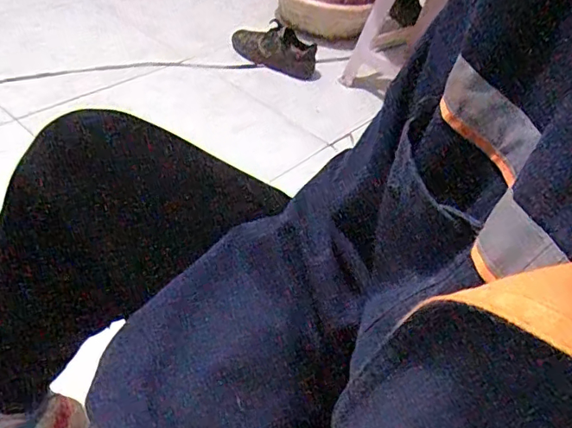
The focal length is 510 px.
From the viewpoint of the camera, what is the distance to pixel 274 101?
1.369 m

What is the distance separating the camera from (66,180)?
1.425 ft

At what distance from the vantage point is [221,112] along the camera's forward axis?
4.303 ft

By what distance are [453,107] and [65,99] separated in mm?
1213

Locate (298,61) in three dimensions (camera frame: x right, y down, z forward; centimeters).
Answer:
(3.5, -42.4, 143.0)

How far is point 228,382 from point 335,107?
1145mm

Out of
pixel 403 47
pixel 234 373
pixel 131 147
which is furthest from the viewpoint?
pixel 403 47

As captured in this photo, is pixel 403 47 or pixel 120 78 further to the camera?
pixel 403 47

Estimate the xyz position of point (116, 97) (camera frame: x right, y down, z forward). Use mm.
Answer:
(-431, -297, 1306)

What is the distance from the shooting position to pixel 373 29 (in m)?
1.378

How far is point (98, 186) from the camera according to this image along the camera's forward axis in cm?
44.6

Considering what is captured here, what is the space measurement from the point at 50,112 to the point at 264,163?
53.3cm

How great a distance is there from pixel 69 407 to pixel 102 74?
3.000ft

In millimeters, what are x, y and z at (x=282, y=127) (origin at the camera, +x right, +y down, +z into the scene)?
(-10, -222, 1315)

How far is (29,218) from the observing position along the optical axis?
45.3cm

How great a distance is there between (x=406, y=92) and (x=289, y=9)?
126.0cm

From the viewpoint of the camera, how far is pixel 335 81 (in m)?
1.423

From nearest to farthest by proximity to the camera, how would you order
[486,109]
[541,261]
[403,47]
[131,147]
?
[541,261] < [486,109] < [131,147] < [403,47]

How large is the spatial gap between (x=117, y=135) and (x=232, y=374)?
211mm

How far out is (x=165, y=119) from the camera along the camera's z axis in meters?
1.262

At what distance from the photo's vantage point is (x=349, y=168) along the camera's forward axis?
35.2 cm

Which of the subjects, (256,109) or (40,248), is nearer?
(40,248)
